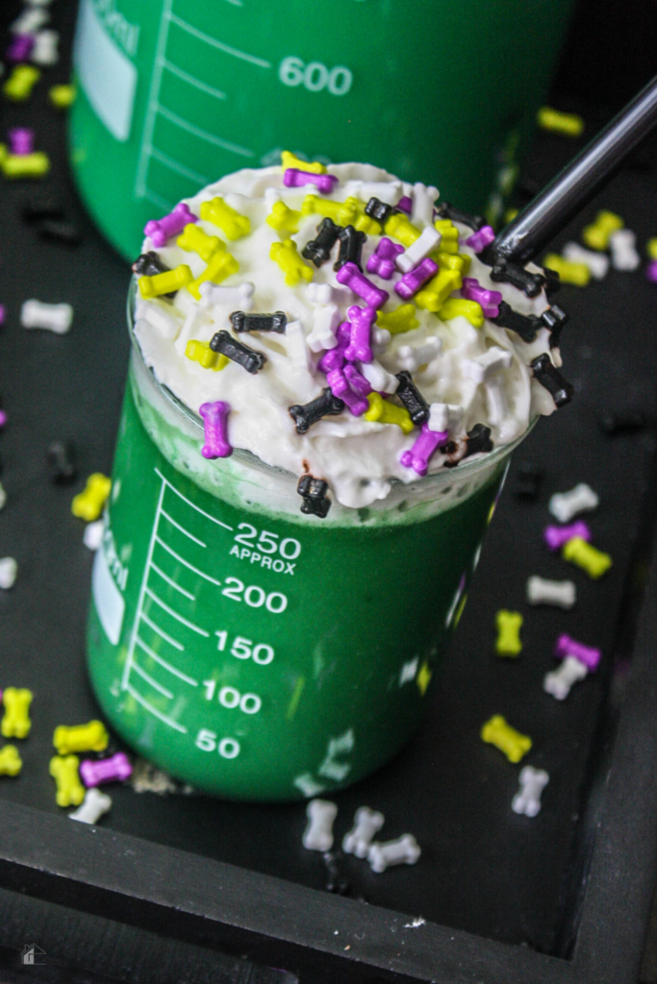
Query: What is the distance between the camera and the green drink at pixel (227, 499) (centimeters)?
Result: 37.0 centimeters
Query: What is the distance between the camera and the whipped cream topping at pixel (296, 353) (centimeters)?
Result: 36.2 centimeters
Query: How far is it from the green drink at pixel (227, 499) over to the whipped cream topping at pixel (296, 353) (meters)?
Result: 0.031 meters
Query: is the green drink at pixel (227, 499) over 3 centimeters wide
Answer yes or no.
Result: Yes
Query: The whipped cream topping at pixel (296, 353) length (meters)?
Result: 0.080 meters
